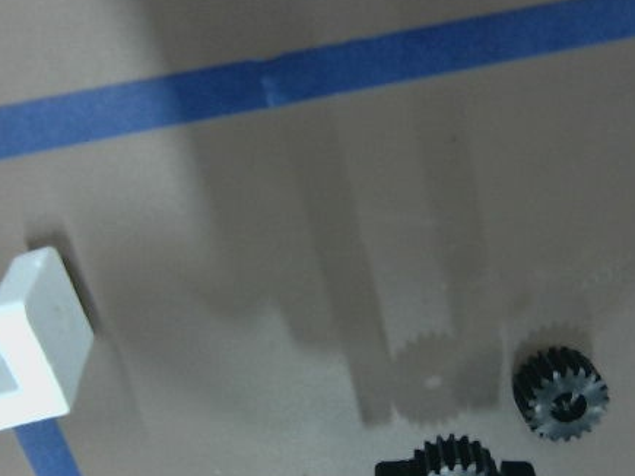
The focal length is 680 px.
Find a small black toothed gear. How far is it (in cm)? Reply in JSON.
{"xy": [561, 393], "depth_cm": 16.5}
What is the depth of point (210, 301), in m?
0.15
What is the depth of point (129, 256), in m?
0.15
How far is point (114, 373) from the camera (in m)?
0.16
